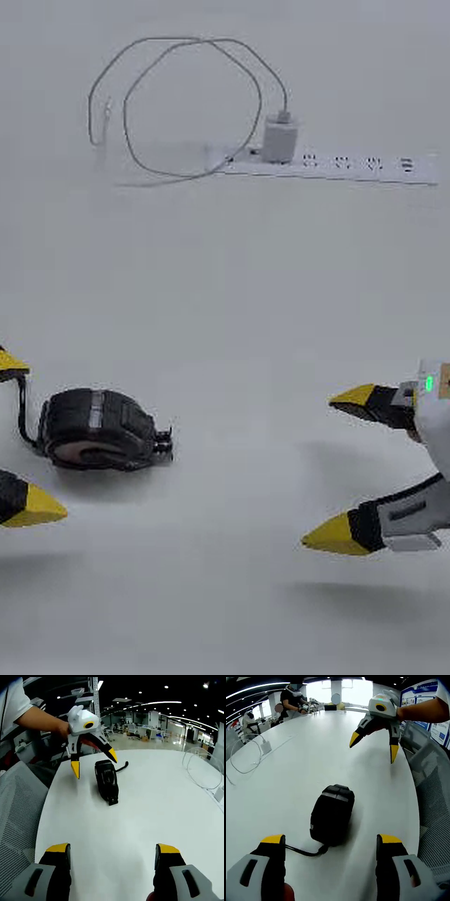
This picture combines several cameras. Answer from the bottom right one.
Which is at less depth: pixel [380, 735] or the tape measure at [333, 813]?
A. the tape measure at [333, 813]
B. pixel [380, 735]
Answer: A
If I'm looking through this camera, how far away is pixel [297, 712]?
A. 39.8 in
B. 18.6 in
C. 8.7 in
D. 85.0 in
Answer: A
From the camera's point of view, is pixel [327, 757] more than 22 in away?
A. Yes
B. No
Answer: B
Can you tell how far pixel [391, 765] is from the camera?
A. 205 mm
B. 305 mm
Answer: B
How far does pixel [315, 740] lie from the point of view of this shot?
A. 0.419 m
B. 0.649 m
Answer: A
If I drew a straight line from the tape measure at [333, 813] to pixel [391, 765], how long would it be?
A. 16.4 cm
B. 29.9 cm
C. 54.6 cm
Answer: B
